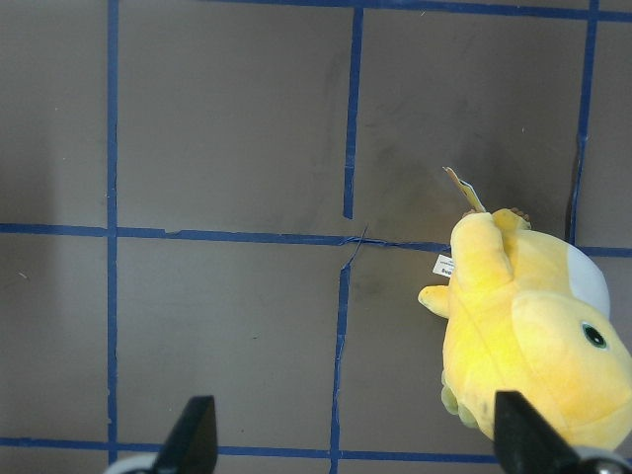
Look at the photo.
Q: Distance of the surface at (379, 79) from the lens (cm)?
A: Roughly 45.8cm from the viewpoint.
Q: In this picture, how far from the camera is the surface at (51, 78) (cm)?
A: The camera is 45.7cm from the surface at (51, 78).
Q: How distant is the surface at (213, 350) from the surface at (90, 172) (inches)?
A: roughly 8.8in
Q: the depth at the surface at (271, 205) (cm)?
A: I'd say 47.0cm.
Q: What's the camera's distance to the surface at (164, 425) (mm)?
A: Around 494mm.
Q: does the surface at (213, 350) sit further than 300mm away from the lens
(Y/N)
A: Y
